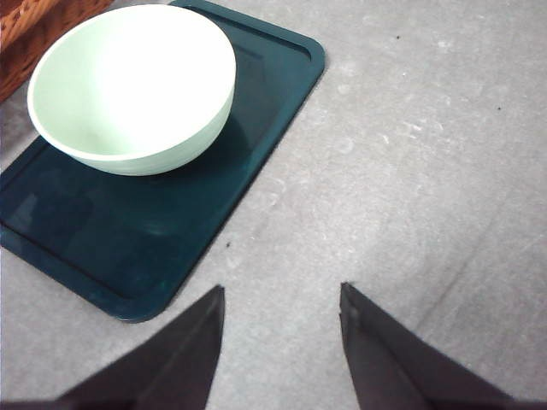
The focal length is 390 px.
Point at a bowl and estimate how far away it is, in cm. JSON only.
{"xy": [130, 94], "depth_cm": 30.1}
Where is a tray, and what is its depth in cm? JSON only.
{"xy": [122, 239], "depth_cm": 26.3}
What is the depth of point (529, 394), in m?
0.22
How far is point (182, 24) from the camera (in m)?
0.28
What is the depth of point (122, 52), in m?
0.29
